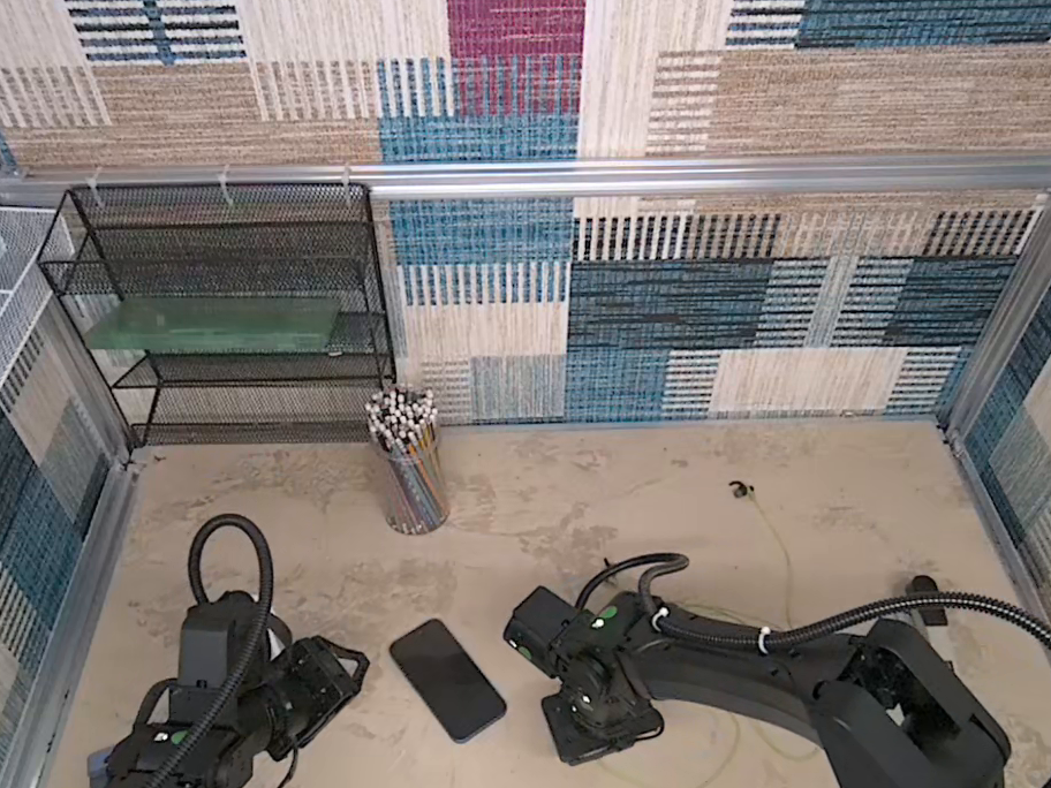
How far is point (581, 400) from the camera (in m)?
1.249
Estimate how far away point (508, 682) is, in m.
0.973
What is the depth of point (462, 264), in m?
1.076
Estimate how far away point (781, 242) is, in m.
1.062
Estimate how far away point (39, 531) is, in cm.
106.9
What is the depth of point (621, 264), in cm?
107.8
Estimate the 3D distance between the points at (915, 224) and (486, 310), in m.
0.527
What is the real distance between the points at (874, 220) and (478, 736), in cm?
75.6
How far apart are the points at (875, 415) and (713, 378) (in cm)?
25.8
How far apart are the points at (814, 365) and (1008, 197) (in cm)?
29.8
